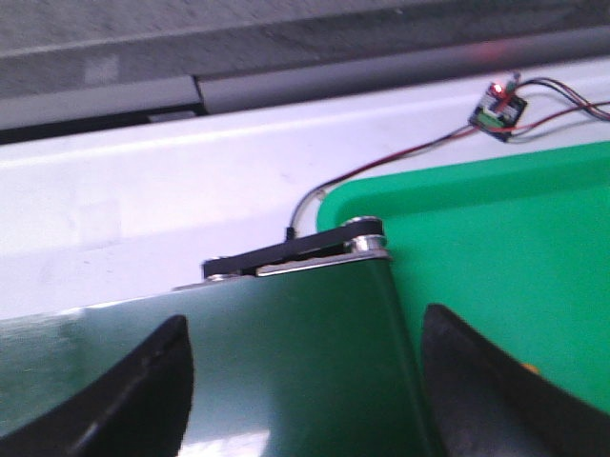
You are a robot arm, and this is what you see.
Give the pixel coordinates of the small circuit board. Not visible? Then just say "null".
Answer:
[498, 109]
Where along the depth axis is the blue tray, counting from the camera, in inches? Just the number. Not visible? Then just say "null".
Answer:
null
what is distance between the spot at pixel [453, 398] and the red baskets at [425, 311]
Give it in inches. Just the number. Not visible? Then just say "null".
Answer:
null
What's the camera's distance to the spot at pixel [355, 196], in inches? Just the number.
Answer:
13.3
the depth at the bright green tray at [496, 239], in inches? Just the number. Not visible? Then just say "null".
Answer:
13.8
